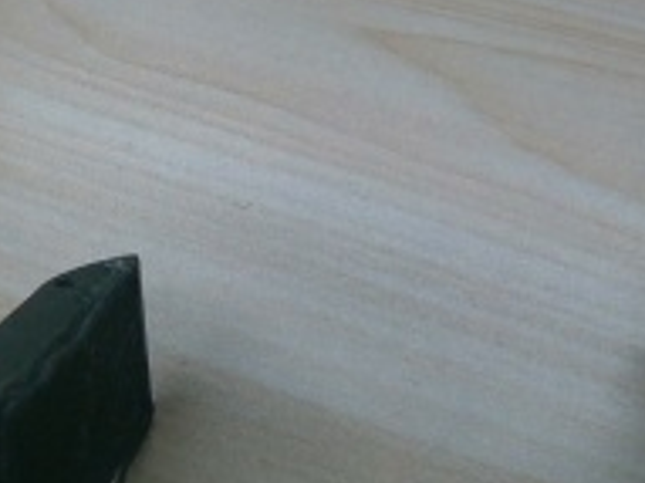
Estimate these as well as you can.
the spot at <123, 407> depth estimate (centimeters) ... 8
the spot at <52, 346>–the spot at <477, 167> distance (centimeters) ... 8
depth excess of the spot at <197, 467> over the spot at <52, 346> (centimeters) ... 3
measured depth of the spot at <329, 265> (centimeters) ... 11
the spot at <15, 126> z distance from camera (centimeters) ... 13
